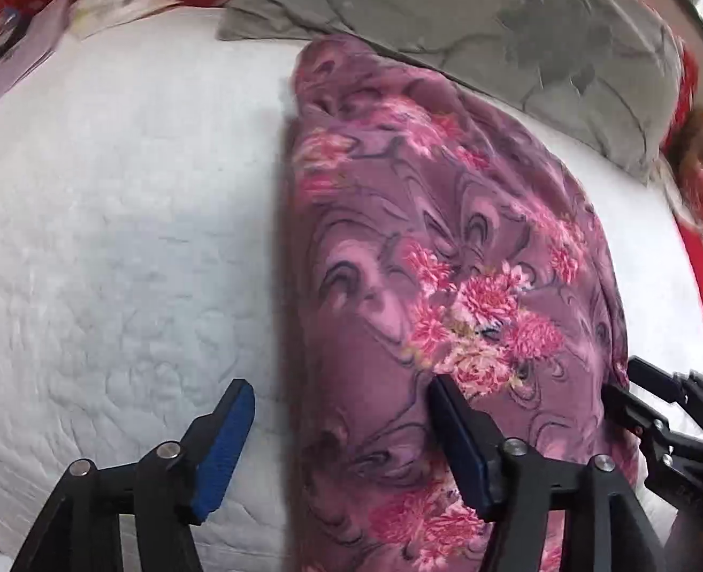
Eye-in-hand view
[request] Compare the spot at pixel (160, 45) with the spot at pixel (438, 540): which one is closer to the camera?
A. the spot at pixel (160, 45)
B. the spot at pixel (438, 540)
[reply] B
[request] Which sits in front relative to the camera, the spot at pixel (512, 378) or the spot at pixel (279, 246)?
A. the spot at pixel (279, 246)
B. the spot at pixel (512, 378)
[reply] B
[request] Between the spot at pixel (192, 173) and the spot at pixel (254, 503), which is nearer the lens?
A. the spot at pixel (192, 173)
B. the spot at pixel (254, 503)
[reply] B
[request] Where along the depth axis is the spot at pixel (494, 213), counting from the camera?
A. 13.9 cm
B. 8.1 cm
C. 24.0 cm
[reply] A
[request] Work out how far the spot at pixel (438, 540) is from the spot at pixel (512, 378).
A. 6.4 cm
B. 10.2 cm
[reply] A
